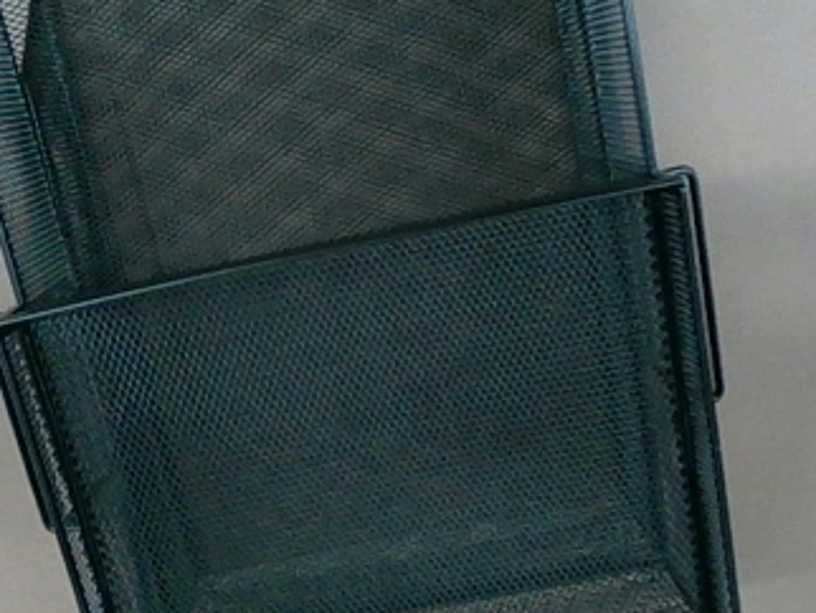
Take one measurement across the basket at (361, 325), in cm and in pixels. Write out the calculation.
Real size ~ 25.6 cm
Edge pixels: (3, 393), (705, 247)
Size in the image = sqrt((705 - 3)**2 + (393 - 247)**2) = 717 px
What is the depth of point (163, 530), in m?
0.495
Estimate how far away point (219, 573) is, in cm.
52.5
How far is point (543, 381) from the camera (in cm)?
49.7
